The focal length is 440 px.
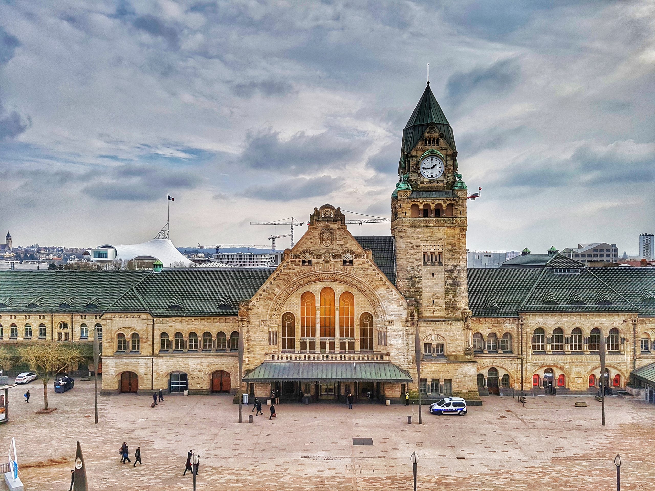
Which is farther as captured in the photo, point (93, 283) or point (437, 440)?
point (93, 283)

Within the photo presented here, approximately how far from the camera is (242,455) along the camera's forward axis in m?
33.7

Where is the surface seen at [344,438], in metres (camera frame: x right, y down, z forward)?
(1.41, 16.21, 36.91)

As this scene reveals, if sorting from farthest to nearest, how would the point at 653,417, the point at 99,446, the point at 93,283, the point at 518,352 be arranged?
the point at 93,283, the point at 518,352, the point at 653,417, the point at 99,446

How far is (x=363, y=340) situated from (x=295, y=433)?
13498 millimetres

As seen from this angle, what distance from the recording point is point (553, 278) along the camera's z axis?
178 ft

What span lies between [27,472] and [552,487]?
35855 mm

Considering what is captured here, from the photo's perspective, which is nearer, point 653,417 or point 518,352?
point 653,417

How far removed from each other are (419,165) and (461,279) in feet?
45.0

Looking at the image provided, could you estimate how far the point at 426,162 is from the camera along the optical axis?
50375 millimetres

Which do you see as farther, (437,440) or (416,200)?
(416,200)

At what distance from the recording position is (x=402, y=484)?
29203 millimetres

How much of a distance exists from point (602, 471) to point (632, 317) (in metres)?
26.0

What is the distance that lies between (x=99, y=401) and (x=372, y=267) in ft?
107

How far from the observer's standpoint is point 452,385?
47562 millimetres

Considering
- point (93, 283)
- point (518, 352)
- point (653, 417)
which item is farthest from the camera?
point (93, 283)

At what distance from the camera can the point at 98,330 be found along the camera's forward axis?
58750 millimetres

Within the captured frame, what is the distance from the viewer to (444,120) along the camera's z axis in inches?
2019

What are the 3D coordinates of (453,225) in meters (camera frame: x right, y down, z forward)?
(13.92, -2.20, 48.72)

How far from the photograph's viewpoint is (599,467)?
31.7 m

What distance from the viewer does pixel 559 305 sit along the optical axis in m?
50.9

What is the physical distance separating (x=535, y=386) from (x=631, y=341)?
1213 cm

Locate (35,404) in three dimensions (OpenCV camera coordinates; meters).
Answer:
(-30.54, 16.71, 46.09)
